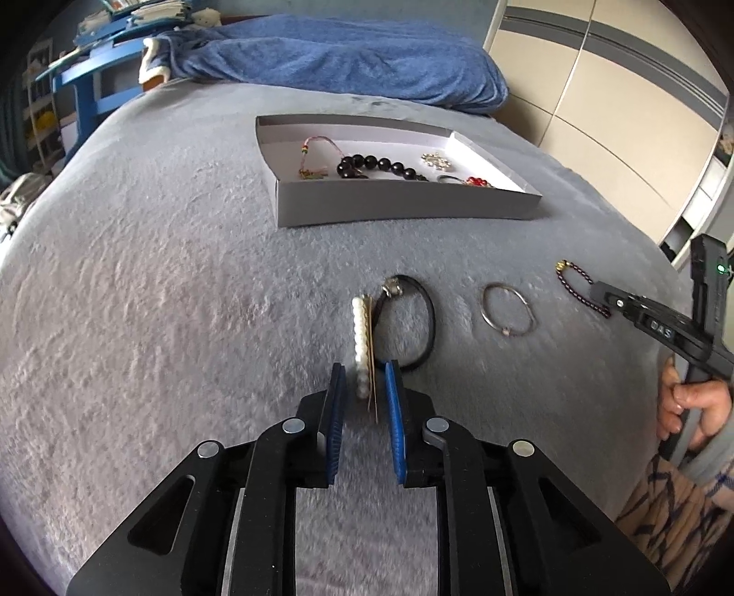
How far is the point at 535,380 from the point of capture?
0.142m

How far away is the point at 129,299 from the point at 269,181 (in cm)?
12.3

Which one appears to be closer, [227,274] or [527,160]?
[227,274]

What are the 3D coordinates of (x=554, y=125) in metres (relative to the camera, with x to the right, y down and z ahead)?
(1.056, -1.001, 1.096)

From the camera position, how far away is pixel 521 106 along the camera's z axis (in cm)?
125.5

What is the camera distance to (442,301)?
0.169 meters

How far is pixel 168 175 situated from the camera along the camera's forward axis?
208 mm

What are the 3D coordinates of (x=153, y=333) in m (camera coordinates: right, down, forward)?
(-0.109, 0.016, 0.113)

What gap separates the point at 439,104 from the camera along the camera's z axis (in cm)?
83.4

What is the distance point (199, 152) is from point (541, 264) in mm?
386

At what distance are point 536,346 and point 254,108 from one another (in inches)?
22.13

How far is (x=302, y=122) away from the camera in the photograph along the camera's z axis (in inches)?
11.13

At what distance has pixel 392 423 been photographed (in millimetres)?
82

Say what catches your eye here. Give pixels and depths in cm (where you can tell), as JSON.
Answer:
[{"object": "pearl hair clip", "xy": [363, 339], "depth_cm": 13.5}, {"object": "wardrobe", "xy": [610, 101]}, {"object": "grey tray", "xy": [404, 209], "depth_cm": 21.1}, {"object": "black bead bracelet", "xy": [376, 164]}, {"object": "black cord bracelet", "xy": [425, 317]}, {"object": "blue blanket", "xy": [340, 60], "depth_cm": 69.2}]

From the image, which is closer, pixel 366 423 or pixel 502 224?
pixel 366 423

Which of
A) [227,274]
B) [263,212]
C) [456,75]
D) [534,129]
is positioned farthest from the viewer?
[534,129]

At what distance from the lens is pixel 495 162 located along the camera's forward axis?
32.1 cm

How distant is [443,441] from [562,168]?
930 millimetres
